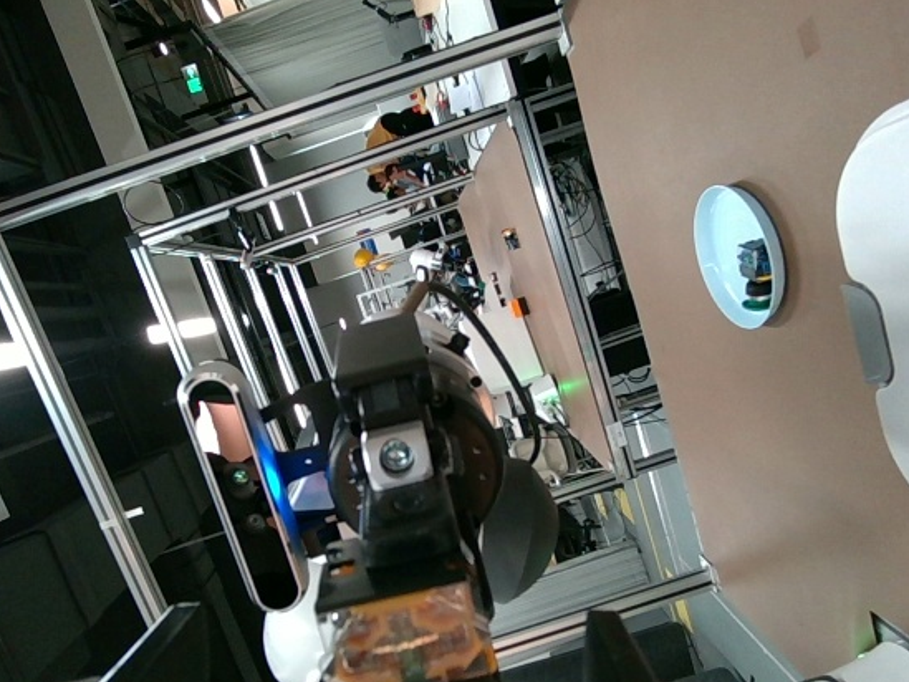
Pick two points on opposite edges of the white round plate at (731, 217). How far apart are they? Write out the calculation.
Actual size ≈ 17.9 cm
Opposite edges: (722, 185), (757, 326)
Size in pixels = √((757 - 722)² + (326 - 185)²) = 145 px
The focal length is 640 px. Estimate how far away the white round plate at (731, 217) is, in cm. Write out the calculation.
Depth = focal length · actual size / size in pixels = 640 · 17.9 / 145 = 79.0 cm
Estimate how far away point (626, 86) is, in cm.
98.8
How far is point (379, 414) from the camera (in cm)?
19.8
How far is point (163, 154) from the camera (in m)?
1.20
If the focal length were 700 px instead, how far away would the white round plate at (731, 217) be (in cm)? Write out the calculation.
Depth = focal length · actual size / size in pixels = 700 · 17.9 / 145 = 86.4 cm
